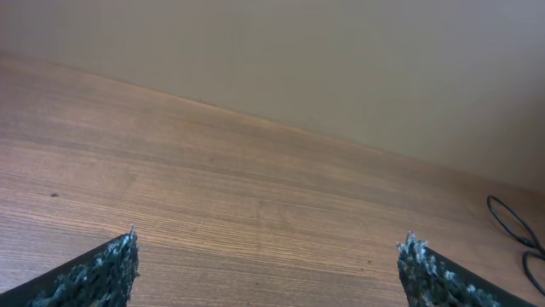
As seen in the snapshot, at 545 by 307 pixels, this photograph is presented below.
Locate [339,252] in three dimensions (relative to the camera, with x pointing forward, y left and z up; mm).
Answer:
(351, -84, -125)

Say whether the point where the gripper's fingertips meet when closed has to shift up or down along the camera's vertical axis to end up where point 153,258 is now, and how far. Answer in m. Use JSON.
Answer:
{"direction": "down", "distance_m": 0.067}

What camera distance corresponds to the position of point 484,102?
2.158ft

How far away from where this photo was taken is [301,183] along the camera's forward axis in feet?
1.499

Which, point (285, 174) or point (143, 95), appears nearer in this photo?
point (285, 174)

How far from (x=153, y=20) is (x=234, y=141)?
27.2 cm

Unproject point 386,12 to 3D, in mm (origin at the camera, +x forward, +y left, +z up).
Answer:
(537, -220, 278)

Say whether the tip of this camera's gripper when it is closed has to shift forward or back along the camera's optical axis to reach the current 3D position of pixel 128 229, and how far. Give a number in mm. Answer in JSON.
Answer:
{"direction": "forward", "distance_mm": 188}

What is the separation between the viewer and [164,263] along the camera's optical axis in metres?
0.266

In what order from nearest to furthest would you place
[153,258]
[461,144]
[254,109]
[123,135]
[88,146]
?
1. [153,258]
2. [88,146]
3. [123,135]
4. [254,109]
5. [461,144]

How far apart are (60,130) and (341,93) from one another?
1.700ft

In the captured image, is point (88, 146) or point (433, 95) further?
point (433, 95)

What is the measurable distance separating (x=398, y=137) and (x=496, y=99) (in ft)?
0.792

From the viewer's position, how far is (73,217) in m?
0.275

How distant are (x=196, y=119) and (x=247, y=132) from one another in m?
0.100

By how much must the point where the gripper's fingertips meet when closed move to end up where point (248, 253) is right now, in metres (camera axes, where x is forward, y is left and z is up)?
(0.211, 0.027, -0.076)

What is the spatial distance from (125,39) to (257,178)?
0.376 meters

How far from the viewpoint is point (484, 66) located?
609 mm

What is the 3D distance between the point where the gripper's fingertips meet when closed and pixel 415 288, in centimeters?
4.8

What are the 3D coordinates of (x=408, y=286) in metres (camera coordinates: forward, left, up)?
(0.092, -0.045, -0.045)

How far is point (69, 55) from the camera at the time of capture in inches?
20.87

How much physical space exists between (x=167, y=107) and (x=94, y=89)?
5.02 inches

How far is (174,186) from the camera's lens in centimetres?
35.8

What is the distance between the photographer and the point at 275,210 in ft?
1.249

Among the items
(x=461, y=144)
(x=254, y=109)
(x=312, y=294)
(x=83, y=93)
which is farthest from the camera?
(x=461, y=144)

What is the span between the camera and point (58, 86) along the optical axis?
471 millimetres

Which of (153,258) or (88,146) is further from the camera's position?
(88,146)
